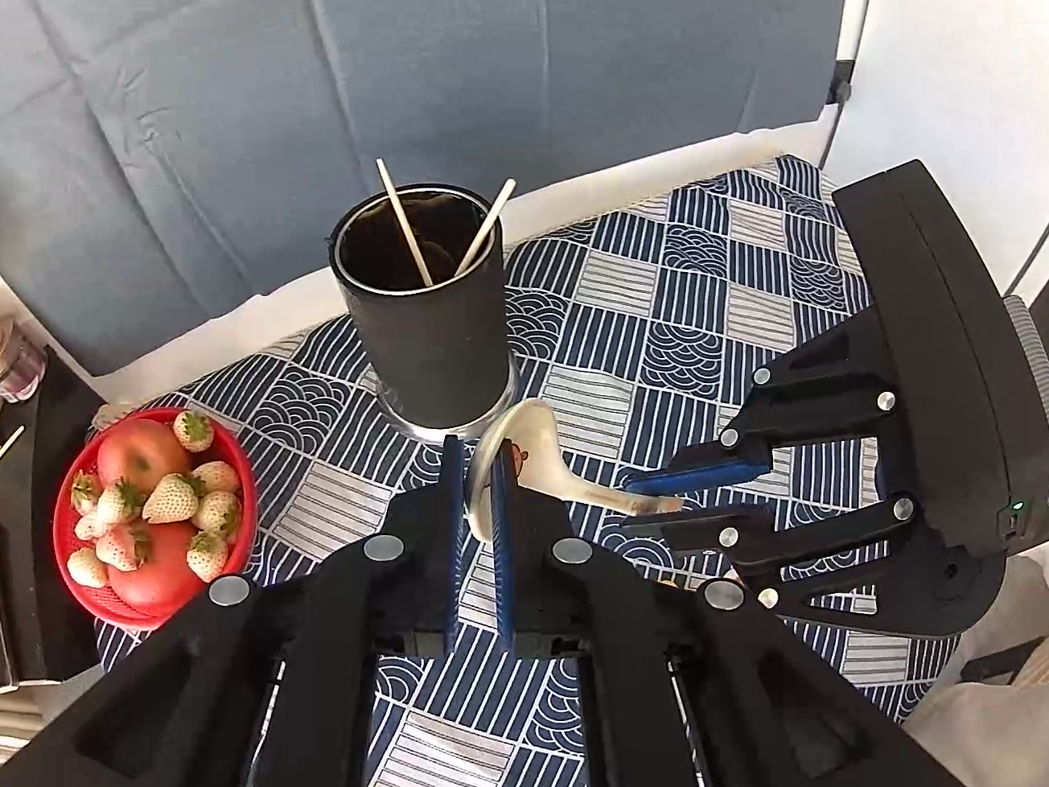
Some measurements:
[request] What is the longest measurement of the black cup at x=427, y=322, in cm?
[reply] around 17.8 centimetres
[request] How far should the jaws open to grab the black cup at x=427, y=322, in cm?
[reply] around 9.6 centimetres
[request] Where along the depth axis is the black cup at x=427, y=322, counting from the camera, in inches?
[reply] around 10.9 inches
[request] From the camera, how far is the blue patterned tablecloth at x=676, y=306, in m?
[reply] around 0.440 metres
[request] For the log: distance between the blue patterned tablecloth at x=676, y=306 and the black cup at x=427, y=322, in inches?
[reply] around 10.8 inches
